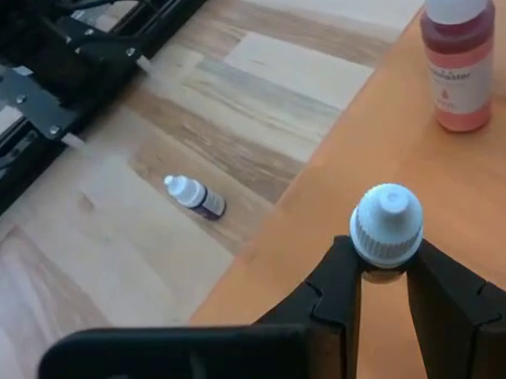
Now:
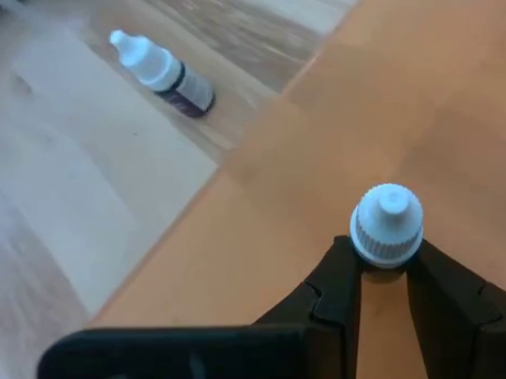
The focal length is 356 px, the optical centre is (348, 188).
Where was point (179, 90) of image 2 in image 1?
[204, 205]
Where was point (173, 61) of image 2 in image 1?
[200, 188]
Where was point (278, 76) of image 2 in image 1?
[270, 190]
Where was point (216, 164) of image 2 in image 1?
[232, 255]
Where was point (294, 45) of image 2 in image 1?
[278, 168]
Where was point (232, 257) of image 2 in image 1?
[241, 316]
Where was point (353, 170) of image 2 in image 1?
[318, 251]
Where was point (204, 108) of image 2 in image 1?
[219, 214]
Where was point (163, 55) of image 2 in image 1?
[194, 185]
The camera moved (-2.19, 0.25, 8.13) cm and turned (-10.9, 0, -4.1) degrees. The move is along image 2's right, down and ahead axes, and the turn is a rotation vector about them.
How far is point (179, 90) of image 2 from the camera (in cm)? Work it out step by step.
Match in image 1: (204, 205)
Lens distortion: small
Corrected for the turn = (204, 205) rotated by (10.9, 0, 4.1) degrees = (204, 126)
Shift in y = 126 − 90 = 36 px
Pixels from centre = 126 − 188 = -62 px
Depth = (focal length × move down − pixels from centre × move ahead) / shift = (356 × 0.25 − (-62) × 8.13) / 36 = (89 − (-504.06)) / 36 = 593.06 / 36 = 16.5 cm
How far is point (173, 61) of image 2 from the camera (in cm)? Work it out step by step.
Match in image 1: (200, 188)
Lens distortion: small
Corrected for the turn = (200, 188) rotated by (10.9, 0, 4.1) degrees = (200, 109)
Shift in y = 109 − 61 = 48 px
Pixels from centre = 109 − 188 = -79 px
Depth = (focal length × move down − pixels from centre × move ahead) / shift = (356 × 0.25 − (-79) × 8.13) / 48 = (89 − (-642.27)) / 48 = 731.27 / 48 = 15.2 cm
